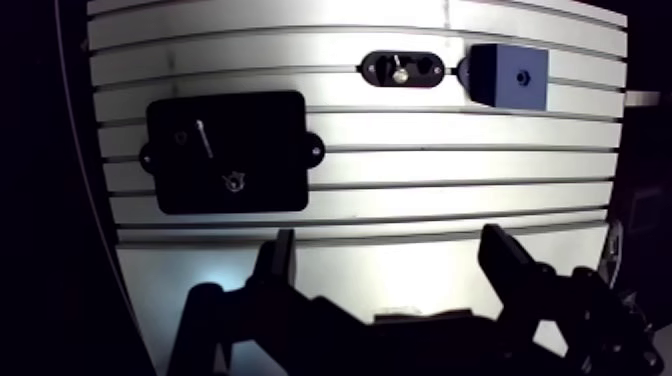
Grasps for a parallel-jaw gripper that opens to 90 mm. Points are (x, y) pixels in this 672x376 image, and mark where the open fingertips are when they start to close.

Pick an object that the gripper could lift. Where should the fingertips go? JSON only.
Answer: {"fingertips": [[402, 95], [404, 42]]}

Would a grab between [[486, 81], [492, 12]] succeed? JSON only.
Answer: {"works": false, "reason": "finger_hits_object"}

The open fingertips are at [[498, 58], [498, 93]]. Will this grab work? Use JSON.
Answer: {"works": false, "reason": "too_narrow"}

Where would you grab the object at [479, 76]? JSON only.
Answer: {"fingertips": [[502, 112], [503, 40]]}

